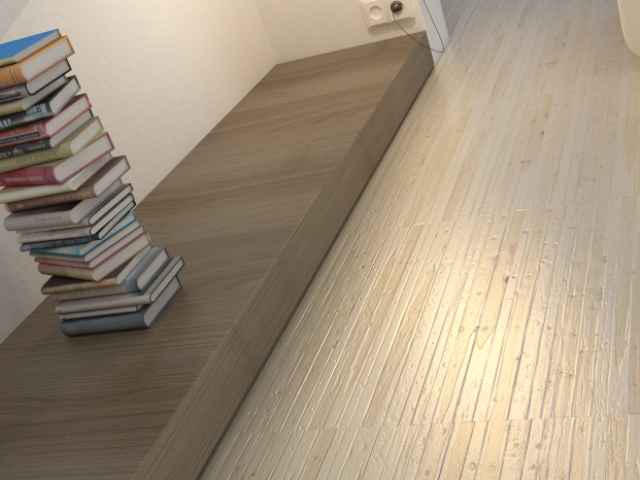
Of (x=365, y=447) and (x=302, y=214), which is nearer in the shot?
(x=365, y=447)

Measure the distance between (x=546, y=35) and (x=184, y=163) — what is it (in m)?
1.66

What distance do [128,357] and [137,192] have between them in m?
1.05

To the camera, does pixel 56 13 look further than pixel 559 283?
Yes

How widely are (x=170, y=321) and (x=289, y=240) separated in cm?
40

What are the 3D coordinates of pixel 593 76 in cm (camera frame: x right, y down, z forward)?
(97, -58, 327)

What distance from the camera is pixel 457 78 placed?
3.73 metres

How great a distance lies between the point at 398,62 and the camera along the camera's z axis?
3.59 m

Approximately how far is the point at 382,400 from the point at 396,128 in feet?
5.32

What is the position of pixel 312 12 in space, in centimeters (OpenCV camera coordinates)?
(-3, -98, 401)

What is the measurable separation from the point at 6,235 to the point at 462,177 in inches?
53.0

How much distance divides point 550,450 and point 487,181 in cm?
125

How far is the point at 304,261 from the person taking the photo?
8.15 feet

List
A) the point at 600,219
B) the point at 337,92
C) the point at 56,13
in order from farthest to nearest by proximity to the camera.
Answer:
the point at 337,92, the point at 56,13, the point at 600,219

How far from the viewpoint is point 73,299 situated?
2.28 meters

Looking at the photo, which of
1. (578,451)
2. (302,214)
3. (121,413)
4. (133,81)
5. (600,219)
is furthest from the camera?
(133,81)

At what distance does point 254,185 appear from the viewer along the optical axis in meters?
2.86

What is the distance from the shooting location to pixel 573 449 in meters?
1.62

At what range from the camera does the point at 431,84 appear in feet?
12.3

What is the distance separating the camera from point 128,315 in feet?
7.24

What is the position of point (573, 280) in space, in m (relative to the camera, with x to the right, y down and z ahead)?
(0.59, 0.09, 2.12)

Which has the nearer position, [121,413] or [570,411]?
[570,411]

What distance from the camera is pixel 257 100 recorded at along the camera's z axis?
3736mm
